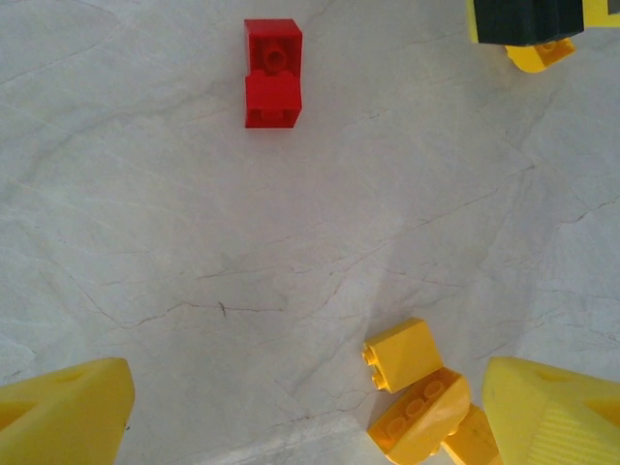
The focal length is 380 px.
[INFO] Distance (pixel <316, 149>, pixel <573, 406>) (cm): 20.6
[INFO] pixel <573, 406> camera depth (cm): 6.6
[INFO] distance camera to pixel <583, 436> (cm): 6.1
[INFO] pixel <120, 62> range from camera (cm): 23.1
